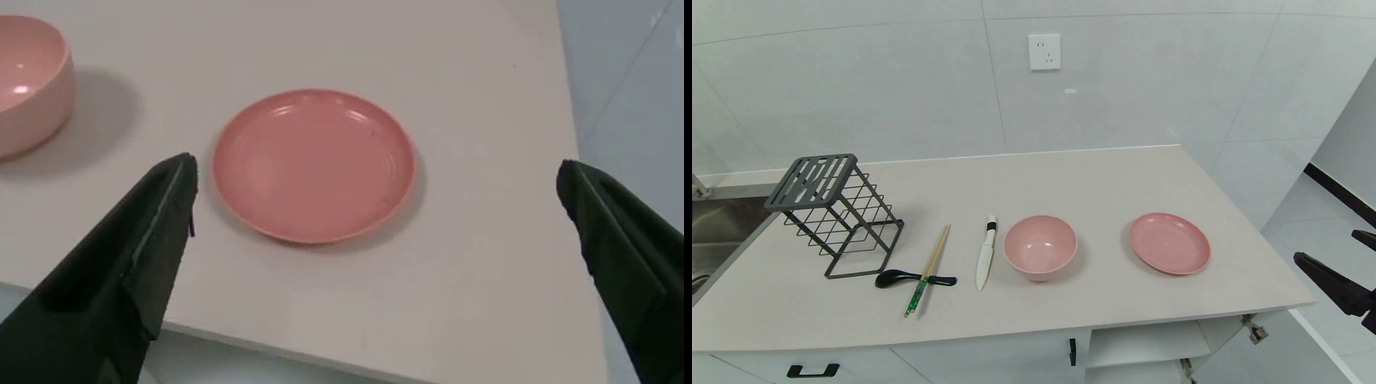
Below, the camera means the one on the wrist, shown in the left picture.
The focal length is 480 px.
Give the depth of the plate at pixel (312, 164) relative to the camera. Give it in cm. Answer in JSON.
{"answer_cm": 45.4}

Estimate the plate at pixel (312, 164)'s real width, not how big it looks in the image. Give it in cm. Answer in JSON.
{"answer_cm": 18.2}

